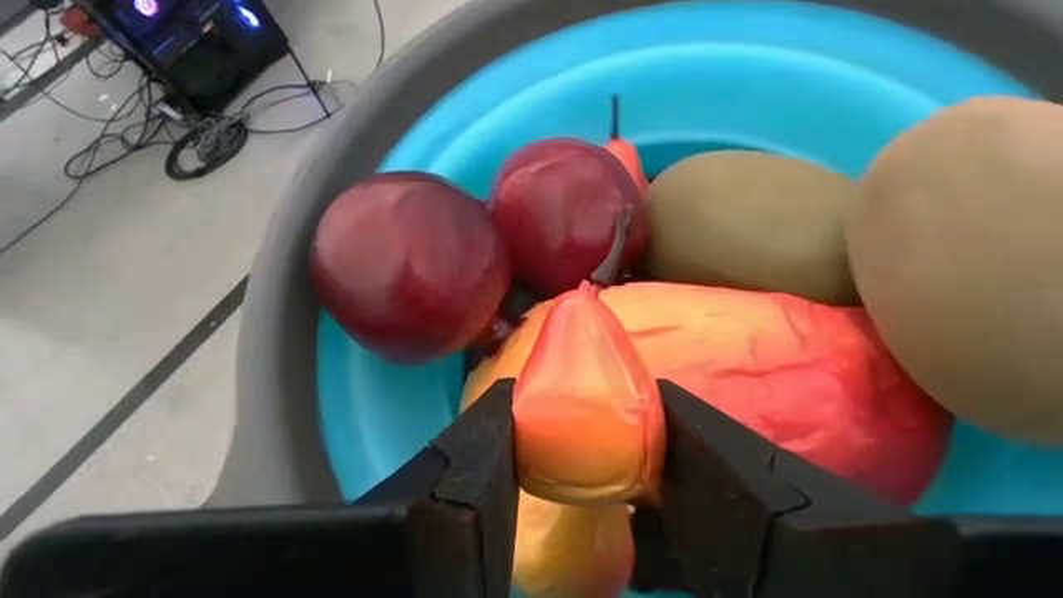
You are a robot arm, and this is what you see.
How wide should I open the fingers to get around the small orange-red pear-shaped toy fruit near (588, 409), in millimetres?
25 mm
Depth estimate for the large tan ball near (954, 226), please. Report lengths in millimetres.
94 mm
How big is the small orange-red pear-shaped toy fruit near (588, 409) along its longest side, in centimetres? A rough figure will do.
4 cm
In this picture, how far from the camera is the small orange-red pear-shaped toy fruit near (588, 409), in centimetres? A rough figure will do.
9 cm
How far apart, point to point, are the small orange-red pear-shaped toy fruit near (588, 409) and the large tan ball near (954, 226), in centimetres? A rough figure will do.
7 cm
